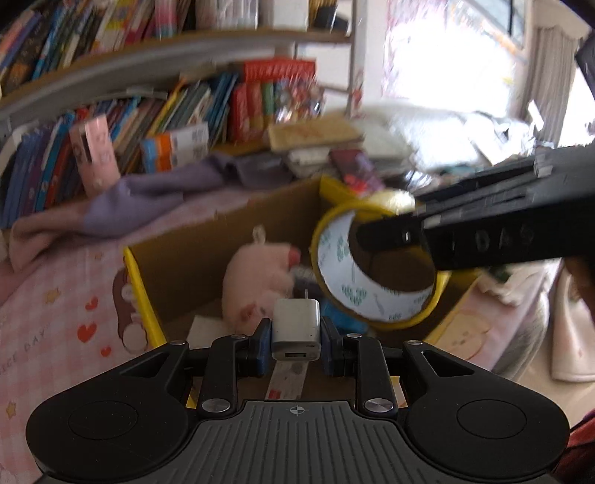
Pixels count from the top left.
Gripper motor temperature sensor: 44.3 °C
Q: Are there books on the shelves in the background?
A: Yes, books are lined up on the shelves.
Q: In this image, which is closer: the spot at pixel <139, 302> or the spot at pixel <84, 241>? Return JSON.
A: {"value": "spot at pixel <139, 302>"}
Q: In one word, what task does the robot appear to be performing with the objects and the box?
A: Packing
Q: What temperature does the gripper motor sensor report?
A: 44.3 °C
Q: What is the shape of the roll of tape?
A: A round ring
